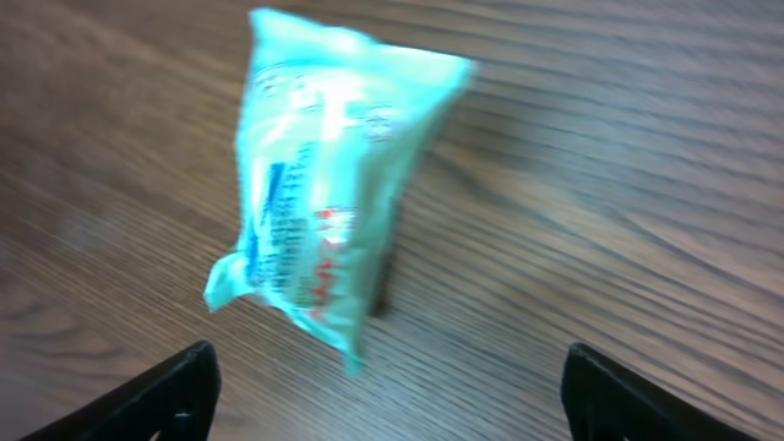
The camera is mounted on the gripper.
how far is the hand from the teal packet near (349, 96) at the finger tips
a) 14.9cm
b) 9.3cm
b)
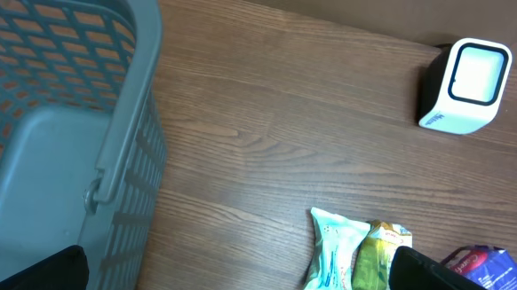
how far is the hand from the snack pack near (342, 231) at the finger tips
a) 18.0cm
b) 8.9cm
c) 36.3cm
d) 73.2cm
c)
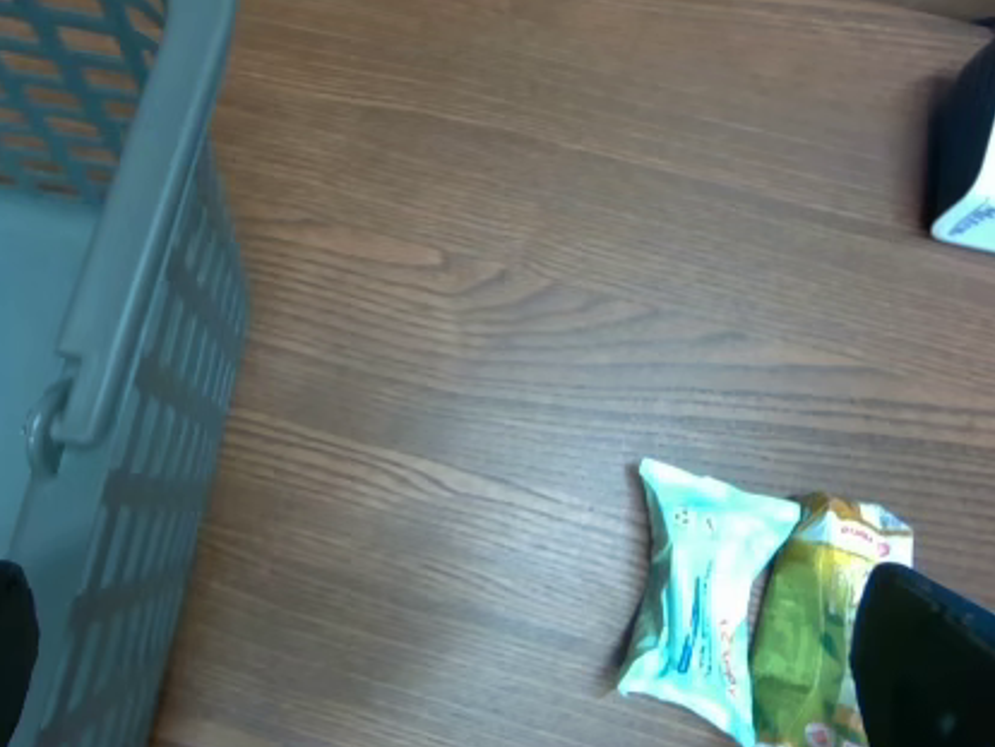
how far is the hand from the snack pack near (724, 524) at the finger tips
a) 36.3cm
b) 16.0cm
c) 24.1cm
a)
